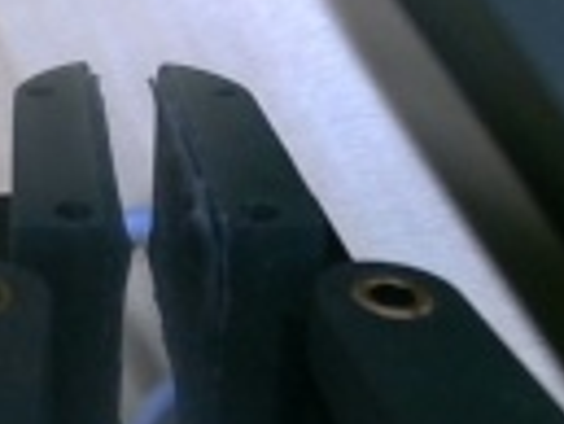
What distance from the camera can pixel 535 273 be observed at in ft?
0.444

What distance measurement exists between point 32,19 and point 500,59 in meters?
0.066

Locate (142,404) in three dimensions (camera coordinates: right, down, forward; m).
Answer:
(-0.015, 0.021, 0.105)

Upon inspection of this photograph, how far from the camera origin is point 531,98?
13.8cm

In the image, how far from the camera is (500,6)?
140 millimetres

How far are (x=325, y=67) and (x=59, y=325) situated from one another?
0.238 ft

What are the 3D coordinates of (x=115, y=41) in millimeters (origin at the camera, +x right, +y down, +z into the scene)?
(-24, -25, 139)

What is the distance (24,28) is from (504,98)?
68mm

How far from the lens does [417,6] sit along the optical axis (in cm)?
13.8

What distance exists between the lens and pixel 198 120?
0.091m

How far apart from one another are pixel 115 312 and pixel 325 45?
7.0 cm

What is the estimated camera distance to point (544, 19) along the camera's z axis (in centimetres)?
14.0

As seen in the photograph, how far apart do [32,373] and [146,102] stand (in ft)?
0.262

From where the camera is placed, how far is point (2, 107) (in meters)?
0.136

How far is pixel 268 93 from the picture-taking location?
138 millimetres

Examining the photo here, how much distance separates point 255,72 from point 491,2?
0.109 feet

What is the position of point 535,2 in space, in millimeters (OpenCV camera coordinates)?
(34, -29, 140)

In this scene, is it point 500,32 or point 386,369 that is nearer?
point 386,369

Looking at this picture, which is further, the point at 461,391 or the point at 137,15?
the point at 137,15

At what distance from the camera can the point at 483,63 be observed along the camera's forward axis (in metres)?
0.137
